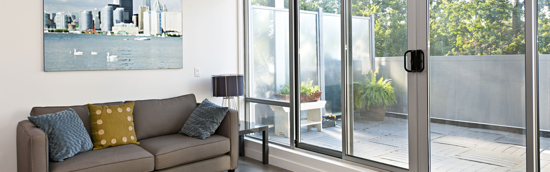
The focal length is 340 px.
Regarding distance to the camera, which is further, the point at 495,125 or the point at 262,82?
the point at 262,82

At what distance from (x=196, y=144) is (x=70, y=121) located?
102cm

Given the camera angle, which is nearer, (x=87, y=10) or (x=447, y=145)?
(x=447, y=145)

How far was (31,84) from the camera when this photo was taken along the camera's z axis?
2.98 metres

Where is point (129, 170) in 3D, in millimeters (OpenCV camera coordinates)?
(-1136, 661, 2615)

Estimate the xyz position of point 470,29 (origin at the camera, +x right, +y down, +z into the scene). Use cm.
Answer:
(141, -41, 242)

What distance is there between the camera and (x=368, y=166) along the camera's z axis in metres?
3.06

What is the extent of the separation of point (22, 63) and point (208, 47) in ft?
6.05

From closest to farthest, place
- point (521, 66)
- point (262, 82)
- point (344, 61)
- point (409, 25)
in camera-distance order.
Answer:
point (521, 66), point (409, 25), point (344, 61), point (262, 82)

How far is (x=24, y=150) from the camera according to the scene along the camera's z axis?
7.84ft

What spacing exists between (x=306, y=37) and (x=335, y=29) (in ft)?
1.30

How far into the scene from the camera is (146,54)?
3605mm

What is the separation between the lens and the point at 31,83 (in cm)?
298

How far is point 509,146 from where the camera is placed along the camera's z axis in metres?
2.32

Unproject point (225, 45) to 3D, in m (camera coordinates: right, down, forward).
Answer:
(-0.63, -0.51, 4.26)

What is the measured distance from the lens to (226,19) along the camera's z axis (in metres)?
4.28

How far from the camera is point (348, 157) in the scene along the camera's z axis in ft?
10.6

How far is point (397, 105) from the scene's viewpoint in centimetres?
286

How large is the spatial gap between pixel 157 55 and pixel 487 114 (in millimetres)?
3133

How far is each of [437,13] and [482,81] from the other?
1.94ft

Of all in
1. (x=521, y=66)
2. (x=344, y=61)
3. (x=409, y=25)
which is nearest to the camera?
(x=521, y=66)

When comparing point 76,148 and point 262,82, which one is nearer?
point 76,148

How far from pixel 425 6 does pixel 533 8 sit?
0.68m
